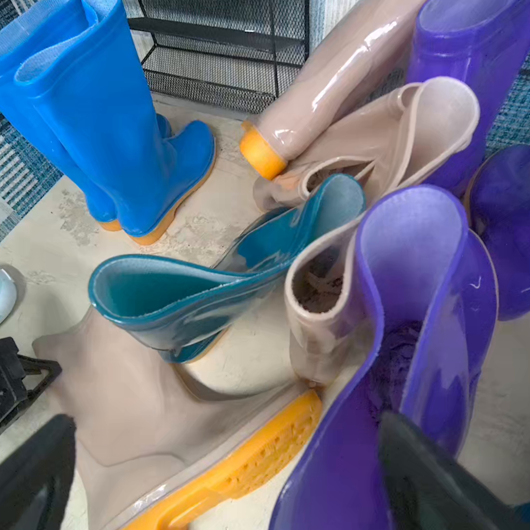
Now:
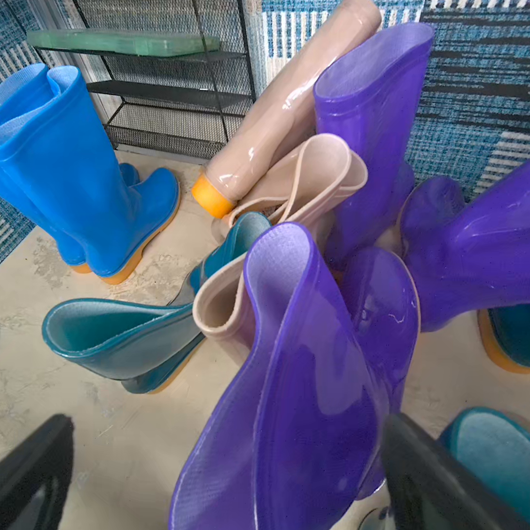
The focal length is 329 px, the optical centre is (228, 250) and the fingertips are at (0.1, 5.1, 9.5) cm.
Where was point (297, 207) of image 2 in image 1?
[414, 168]
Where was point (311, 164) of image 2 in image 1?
[426, 114]
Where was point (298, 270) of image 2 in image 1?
[442, 246]
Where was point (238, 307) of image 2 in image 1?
[348, 284]
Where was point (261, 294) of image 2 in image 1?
[378, 271]
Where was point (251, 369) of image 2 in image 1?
[375, 363]
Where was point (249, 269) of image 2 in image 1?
[366, 240]
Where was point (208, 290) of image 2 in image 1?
[302, 259]
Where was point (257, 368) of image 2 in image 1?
[376, 361]
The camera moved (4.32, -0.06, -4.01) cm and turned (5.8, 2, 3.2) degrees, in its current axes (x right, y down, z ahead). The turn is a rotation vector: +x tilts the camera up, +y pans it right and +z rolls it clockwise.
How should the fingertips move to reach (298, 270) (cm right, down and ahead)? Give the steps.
Same point in image 1: (442, 246)
Lens distortion: small
With the camera's turn undone = (442, 246) rotated by (-5.8, -2, -3.2) degrees = (427, 268)
Shift in x = 427 - 298 = 129 px
Pixels from centre = 427 - 228 = 199 px
Depth = (focal length * move right - pixels from centre * move ahead) / shift = (329 * 4.32 - 199 * (-4.01)) / 129 = (1421.28 - (-797.99)) / 129 = 2219.27 / 129 = 17.2 cm
Right of the camera = (x - centre x) * depth / focal length = (298 - 228) * 17.2 / 329 = 3.7 cm
Down from the camera = (y - centre y) * depth / focal length = (270 - 250) * 17.2 / 329 = 1.0 cm
From the fingertips = (right, down, depth) - fingertips = (3.7, 1.0, 17.2) - (0.1, 5.1, 9.5) = (3.6, -4.1, 7.7) cm
Between the fingers? no
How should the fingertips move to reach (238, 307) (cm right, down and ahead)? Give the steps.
Same point in image 1: (348, 284)
Lens distortion: small
With the camera's turn undone = (348, 284) rotated by (-5.8, -2, -3.2) degrees = (339, 311)
Shift in x = 339 - 238 = 101 px
Pixels from centre = 339 - 228 = 111 px
Depth = (focal length * move right - pixels from centre * move ahead) / shift = (329 * 4.32 - 111 * (-4.01)) / 101 = (1421.28 - (-445.11)) / 101 = 1866.39 / 101 = 18.5 cm
Right of the camera: about 0.6 cm
Down from the camera: about 3.0 cm
From the fingertips = (right, down, depth) - fingertips = (0.6, 3.0, 18.5) - (0.1, 5.1, 9.5) = (0.5, -2.1, 9.0) cm
Between the fingers? no
